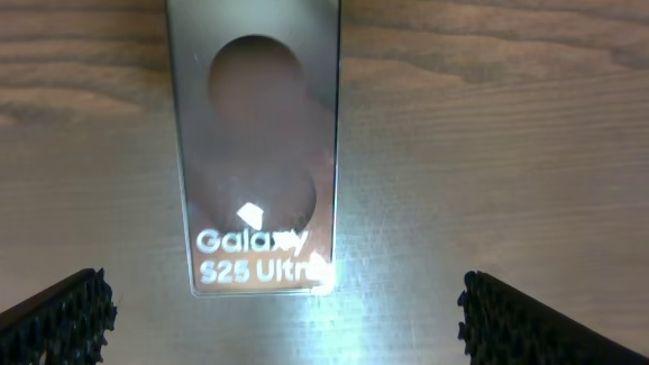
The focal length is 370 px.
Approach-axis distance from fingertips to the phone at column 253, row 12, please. Around 99 millimetres forward.
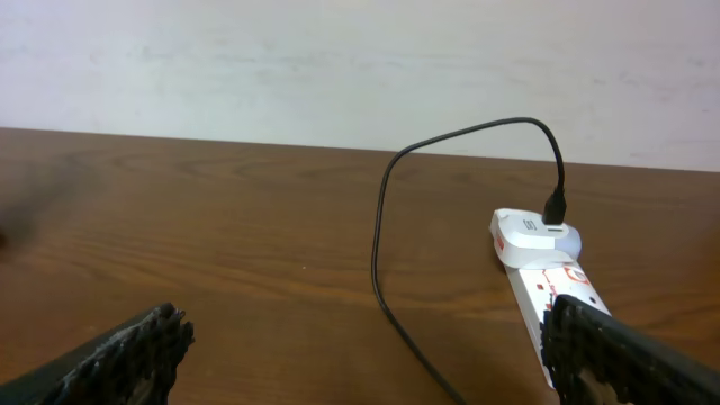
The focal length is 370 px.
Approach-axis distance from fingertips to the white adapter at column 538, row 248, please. Around 210 millimetres forward.
